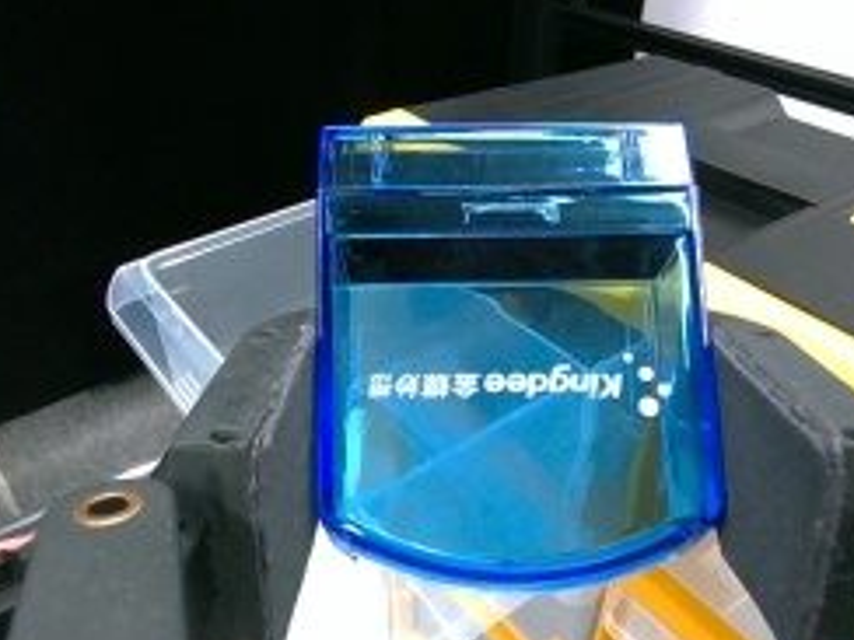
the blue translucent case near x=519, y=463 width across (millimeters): 49
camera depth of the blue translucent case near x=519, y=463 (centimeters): 9.3
